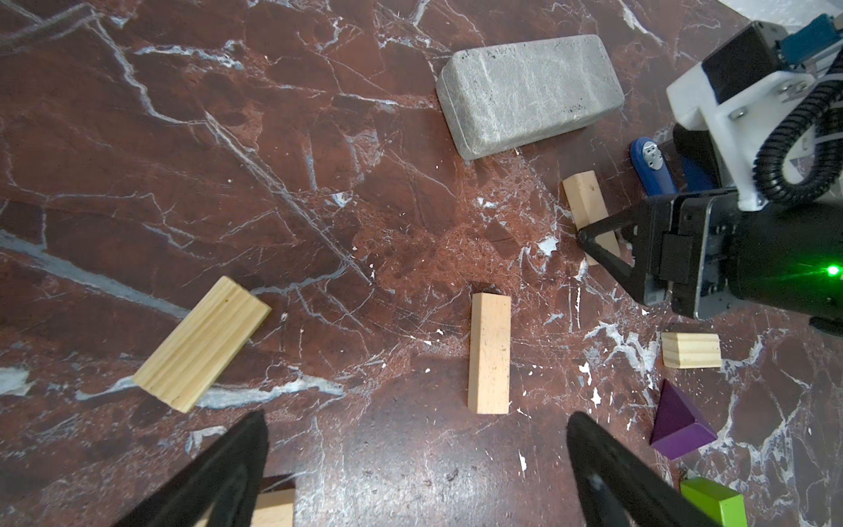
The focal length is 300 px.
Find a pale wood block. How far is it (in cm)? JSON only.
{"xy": [194, 354], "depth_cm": 15.2}
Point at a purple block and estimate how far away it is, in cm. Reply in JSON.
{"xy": [683, 431], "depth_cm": 24.4}
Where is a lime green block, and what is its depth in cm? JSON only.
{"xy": [715, 498], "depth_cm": 23.8}
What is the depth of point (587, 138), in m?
0.289
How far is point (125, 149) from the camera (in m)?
0.166
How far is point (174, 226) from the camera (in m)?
0.169
